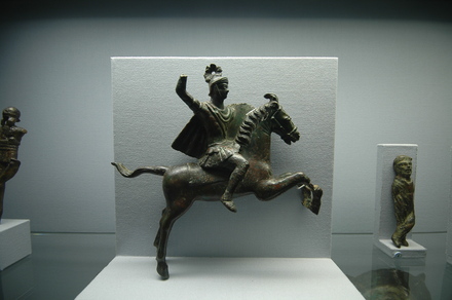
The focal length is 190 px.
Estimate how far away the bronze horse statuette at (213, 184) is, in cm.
22.8
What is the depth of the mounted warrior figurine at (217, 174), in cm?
22.8
